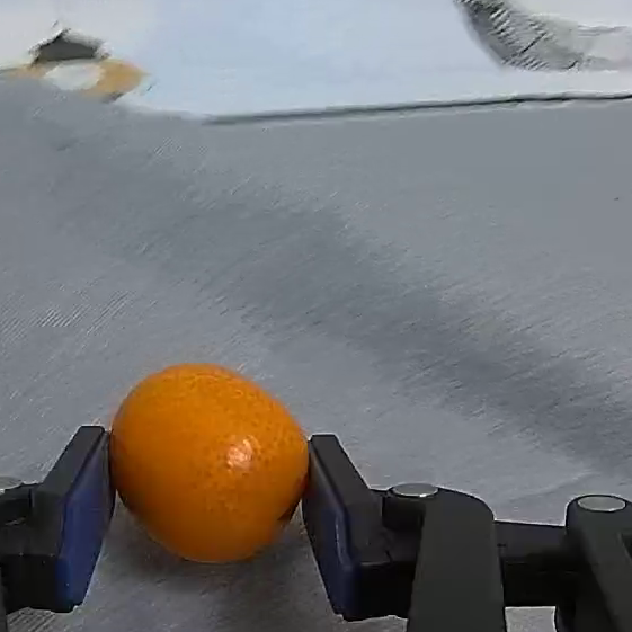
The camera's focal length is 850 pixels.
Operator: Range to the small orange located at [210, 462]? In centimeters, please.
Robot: 12.2 centimeters
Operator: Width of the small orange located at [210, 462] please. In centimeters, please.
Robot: 3.2 centimeters
